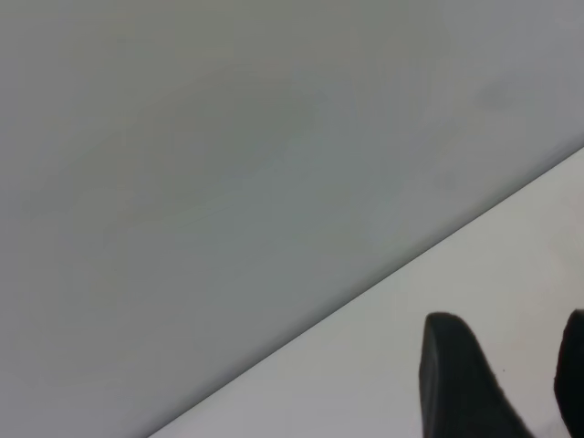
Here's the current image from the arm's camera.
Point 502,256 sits 21 in from the camera.
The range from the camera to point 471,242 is 22 in.
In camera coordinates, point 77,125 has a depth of 14 in.
